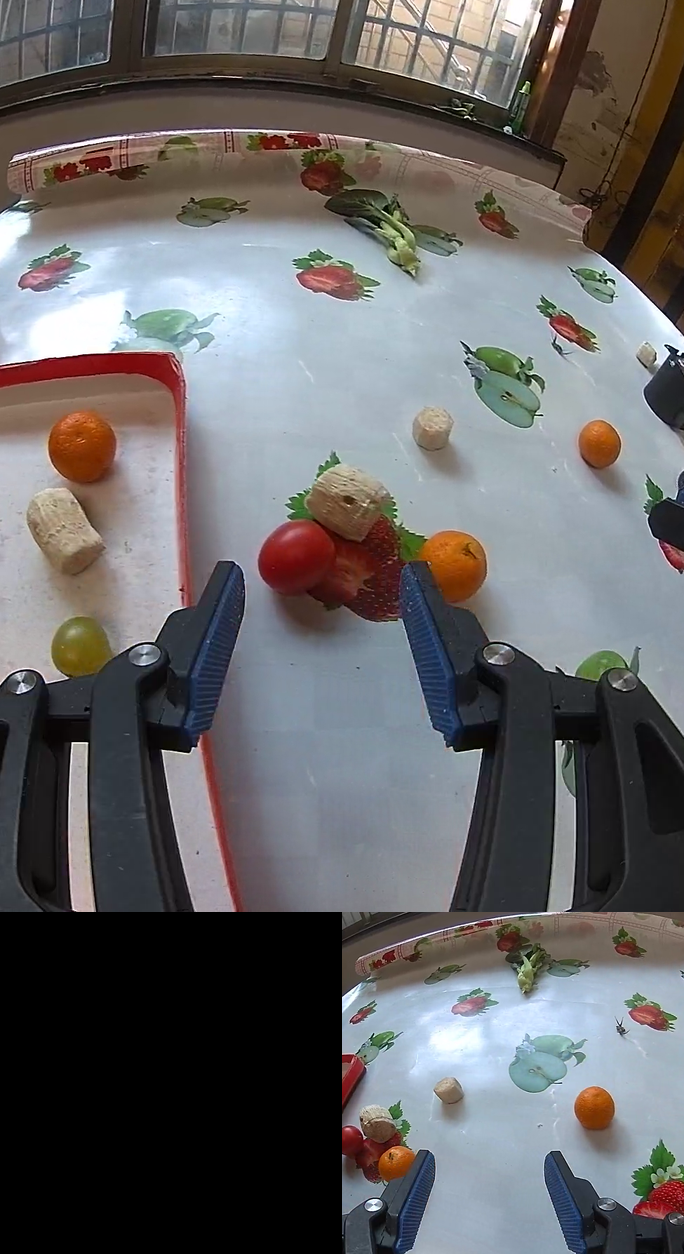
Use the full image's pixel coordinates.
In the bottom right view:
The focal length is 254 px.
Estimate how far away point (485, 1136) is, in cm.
22.3
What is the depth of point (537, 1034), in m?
0.30
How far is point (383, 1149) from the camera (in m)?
0.24
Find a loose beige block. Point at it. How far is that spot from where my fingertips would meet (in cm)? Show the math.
Where the fingertips would meet: pixel (489, 1160), depth: about 12.9 cm
Loose beige block: pixel (449, 1089), depth: about 24.6 cm
Forward = object depth - fingertip depth = 24.6 - 12.9 = 11.7 cm
Right of the fingertips: about -3.9 cm
Down from the fingertips: about -3.7 cm
Distance = sqrt(forward^2 + right^2 + down^2) = sqrt(11.7^2 + (-3.9)^2 + (-3.7)^2) = 12.9 cm
